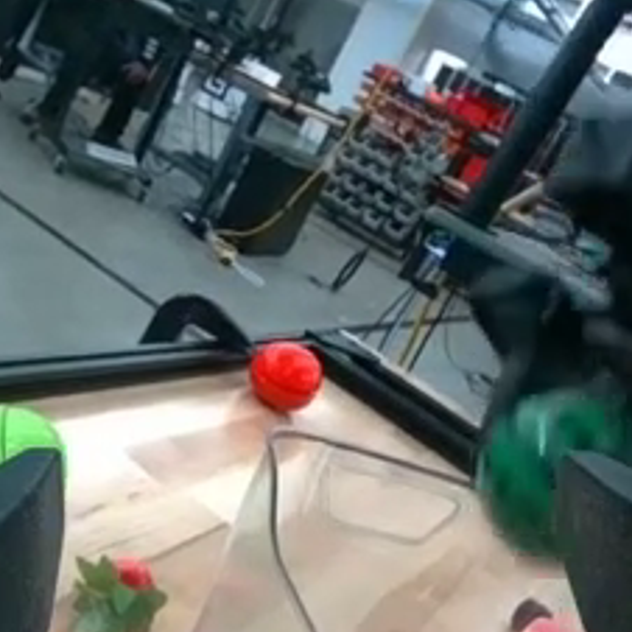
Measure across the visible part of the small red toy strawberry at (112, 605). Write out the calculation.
True span ≈ 3.2 cm
Edges: (73, 602), (160, 609)
Span in the image = sqrt((160 - 73)^2 + (609 - 602)^2) = 87 px
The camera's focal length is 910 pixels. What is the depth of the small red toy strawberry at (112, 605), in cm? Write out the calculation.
Depth = focal length * true span / span in the image = 910 * 3.2 / 87 = 33.5 cm
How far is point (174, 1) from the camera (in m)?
4.218
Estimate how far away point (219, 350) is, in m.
0.711
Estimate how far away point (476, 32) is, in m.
4.356
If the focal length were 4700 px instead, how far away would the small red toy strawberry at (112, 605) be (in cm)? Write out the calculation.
Depth = focal length * true span / span in the image = 4700 * 3.2 / 87 = 172.9 cm
